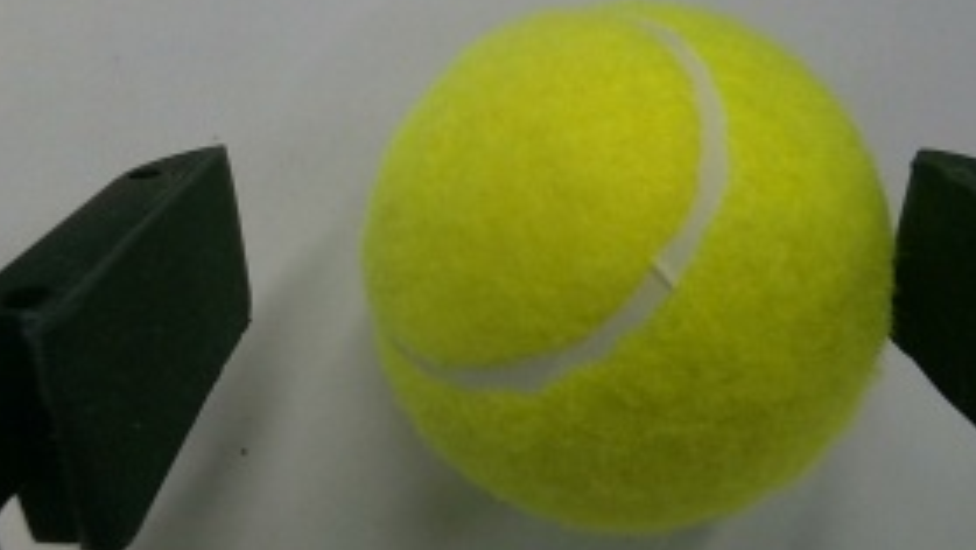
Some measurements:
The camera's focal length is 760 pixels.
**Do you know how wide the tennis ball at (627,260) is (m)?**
Approximately 0.057 m.

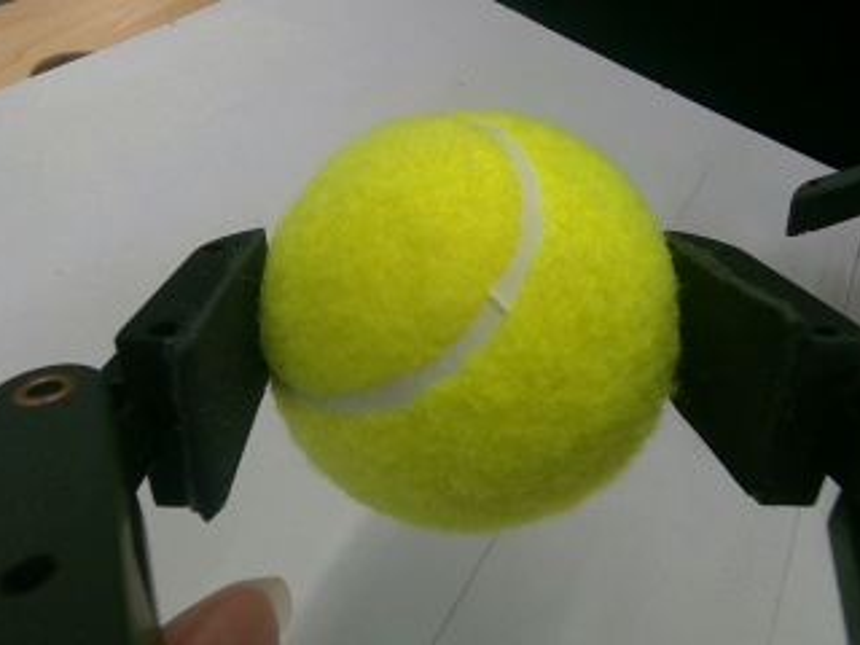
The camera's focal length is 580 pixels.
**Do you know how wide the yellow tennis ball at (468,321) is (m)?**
Approximately 0.067 m.

